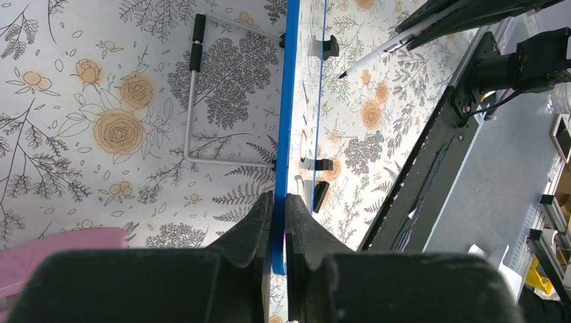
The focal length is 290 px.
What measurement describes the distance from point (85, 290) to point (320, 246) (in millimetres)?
57

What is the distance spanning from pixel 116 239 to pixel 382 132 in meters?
0.371

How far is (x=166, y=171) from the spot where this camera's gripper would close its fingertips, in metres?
0.177

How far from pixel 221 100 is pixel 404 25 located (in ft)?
0.610

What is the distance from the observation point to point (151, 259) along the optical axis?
0.033 metres

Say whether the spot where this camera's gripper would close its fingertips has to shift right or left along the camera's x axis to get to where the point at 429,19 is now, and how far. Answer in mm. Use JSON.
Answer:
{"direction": "right", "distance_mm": 107}

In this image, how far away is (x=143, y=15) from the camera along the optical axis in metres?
0.264

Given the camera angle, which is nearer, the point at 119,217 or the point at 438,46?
the point at 119,217

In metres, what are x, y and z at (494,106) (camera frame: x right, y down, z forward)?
(0.430, -0.120, 0.593)

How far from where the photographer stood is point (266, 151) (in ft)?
1.111

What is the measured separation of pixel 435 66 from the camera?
0.504m

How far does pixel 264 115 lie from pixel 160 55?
0.402 feet

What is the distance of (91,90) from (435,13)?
0.927 ft

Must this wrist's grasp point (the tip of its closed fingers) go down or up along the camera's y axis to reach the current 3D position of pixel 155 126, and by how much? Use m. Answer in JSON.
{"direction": "up", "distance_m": 0.055}

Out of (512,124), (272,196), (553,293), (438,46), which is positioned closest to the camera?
(272,196)

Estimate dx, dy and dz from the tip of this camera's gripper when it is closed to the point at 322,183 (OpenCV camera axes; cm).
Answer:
(4.8, 0.6, 22.9)

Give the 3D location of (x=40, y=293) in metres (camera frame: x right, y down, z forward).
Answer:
(-0.027, 0.014, 0.031)

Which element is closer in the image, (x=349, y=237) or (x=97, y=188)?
(x=97, y=188)

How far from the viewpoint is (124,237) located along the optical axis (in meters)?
0.266

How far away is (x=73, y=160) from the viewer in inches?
9.58

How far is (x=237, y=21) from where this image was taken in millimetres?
309

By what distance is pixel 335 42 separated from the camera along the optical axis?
1.155 ft

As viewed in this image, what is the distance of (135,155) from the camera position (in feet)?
0.877

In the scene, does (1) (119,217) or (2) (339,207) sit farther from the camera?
(2) (339,207)

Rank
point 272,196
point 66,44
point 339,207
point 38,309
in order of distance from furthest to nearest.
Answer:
point 339,207
point 66,44
point 272,196
point 38,309

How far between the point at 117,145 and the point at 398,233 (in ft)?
1.372

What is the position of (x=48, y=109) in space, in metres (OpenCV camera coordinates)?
(-0.194, -0.045, 0.233)
